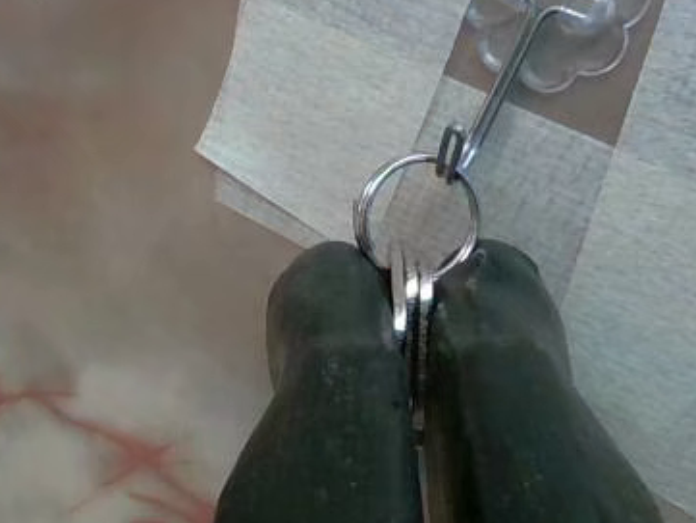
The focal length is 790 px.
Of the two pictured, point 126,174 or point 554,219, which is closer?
point 554,219

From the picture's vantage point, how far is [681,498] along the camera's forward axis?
10.3 cm

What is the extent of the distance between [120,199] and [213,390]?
36 millimetres

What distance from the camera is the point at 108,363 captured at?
14.5 cm

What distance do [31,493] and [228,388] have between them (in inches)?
2.47

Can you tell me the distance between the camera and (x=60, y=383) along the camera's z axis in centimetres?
15.3

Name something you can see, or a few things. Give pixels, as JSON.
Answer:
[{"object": "clear hook", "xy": [550, 8]}, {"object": "key ring", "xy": [415, 211]}]

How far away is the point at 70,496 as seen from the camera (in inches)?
6.31

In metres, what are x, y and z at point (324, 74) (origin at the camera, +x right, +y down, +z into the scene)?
(-0.003, -0.026, 0.111)

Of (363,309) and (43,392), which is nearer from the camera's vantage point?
(363,309)

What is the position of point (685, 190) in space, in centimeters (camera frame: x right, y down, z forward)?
(4.1, -0.9, 9.4)

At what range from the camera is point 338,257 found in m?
0.112

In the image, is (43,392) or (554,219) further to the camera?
(43,392)

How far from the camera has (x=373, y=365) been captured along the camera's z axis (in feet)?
0.280

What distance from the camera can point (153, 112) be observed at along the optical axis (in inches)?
4.95

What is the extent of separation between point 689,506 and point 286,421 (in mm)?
63

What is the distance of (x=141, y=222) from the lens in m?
0.133
